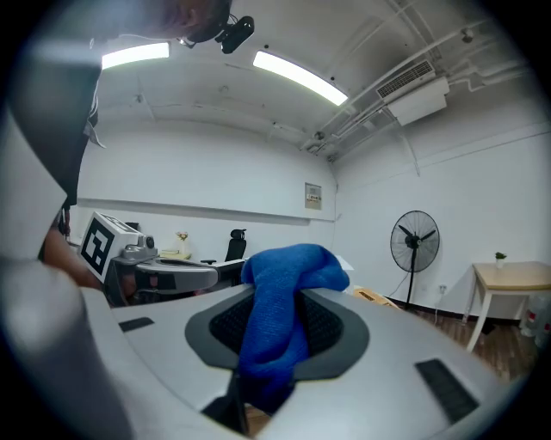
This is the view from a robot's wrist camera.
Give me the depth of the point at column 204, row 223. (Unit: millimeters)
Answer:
The depth is 1915 millimeters.
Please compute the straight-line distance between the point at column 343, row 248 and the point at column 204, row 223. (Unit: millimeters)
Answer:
Roughly 2724 millimeters in a straight line.
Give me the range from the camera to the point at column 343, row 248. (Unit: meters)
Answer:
Somewhere near 2.580 meters.
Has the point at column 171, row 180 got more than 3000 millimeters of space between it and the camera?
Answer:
no
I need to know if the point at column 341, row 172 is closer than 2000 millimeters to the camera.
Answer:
no
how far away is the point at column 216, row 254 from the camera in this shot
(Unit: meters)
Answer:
Looks like 1.958 meters.
